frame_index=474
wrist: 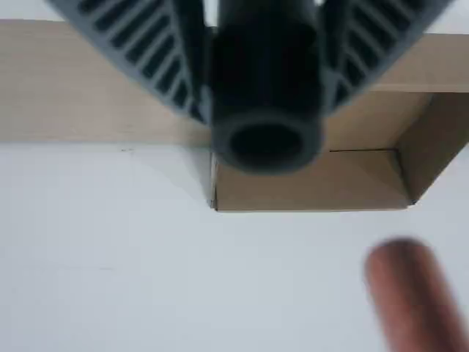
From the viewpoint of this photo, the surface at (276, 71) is 82 millimeters away.
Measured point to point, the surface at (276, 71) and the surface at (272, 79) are 2 millimeters apart.
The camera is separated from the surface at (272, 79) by 81 millimeters.
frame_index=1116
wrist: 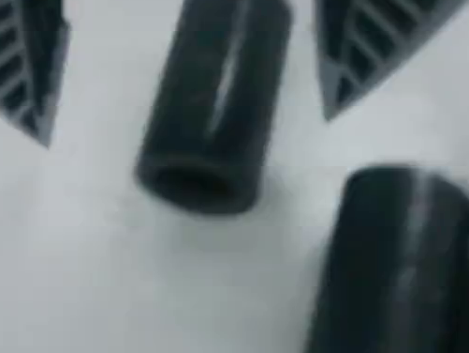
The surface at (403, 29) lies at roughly 69 millimeters from the camera.
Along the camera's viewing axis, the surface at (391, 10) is 69 millimeters out.
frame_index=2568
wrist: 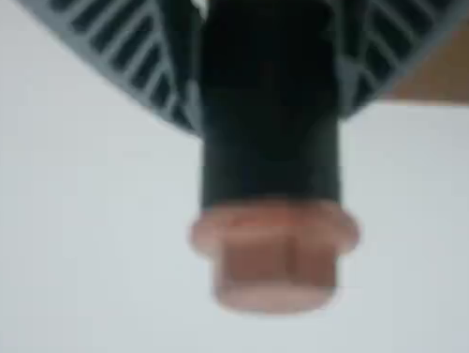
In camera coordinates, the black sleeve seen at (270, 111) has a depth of 114 millimeters.
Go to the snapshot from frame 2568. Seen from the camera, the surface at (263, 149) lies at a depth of 110 millimeters.
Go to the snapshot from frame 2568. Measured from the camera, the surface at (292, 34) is 121 millimeters away.
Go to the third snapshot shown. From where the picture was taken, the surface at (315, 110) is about 118 millimeters away.
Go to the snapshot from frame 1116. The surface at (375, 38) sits 74 millimeters from the camera.
